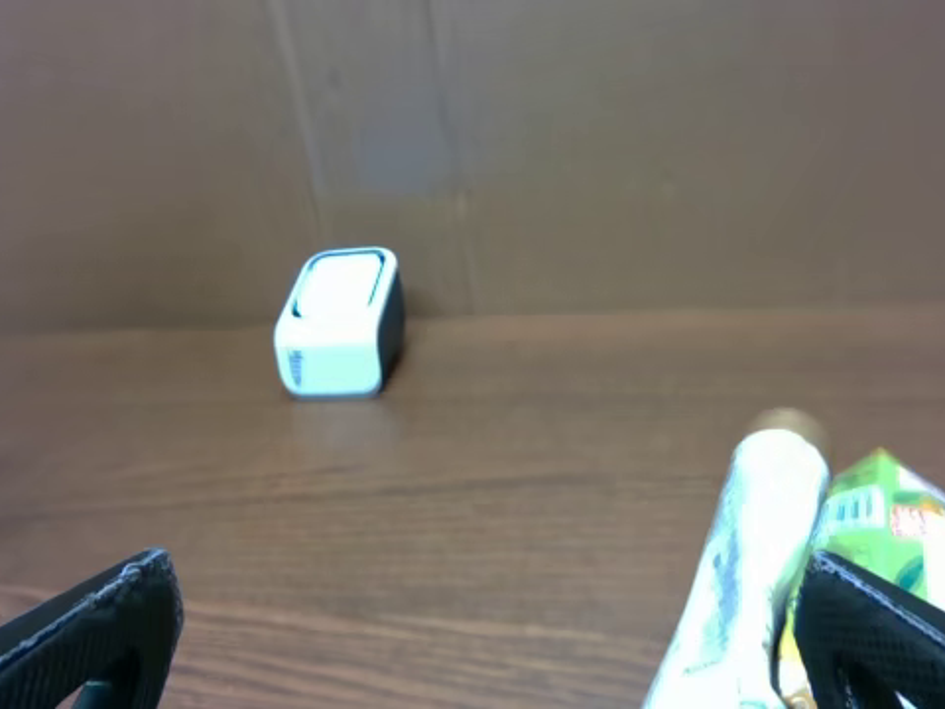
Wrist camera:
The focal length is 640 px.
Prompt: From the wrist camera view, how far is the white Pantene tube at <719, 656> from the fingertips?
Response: 17.5 centimeters in a straight line.

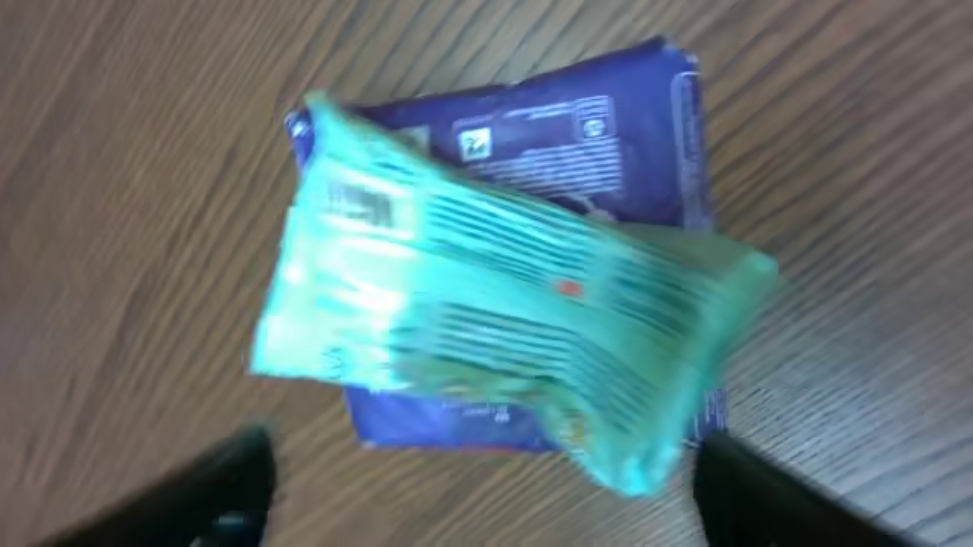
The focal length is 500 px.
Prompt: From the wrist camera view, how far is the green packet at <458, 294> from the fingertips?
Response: 5.2 centimeters in a straight line.

